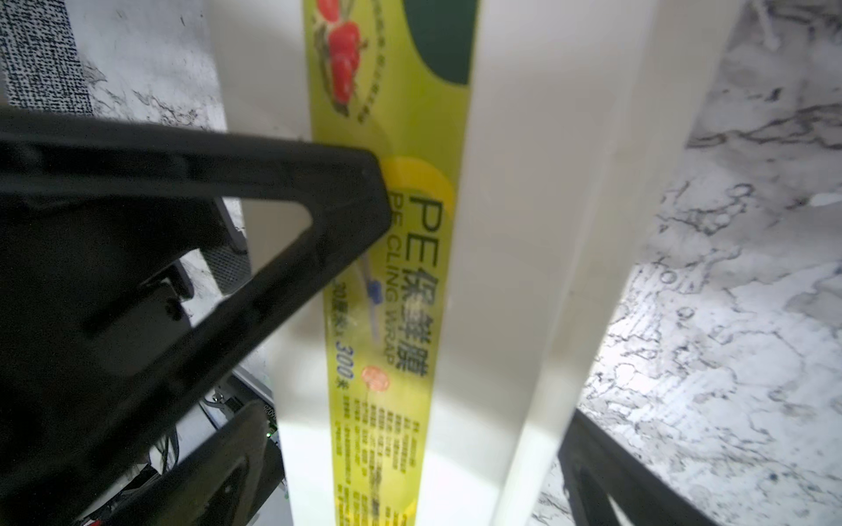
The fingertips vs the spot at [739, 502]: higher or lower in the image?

Higher

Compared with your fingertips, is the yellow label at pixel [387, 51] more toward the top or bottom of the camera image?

Top

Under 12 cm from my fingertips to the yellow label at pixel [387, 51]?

Yep

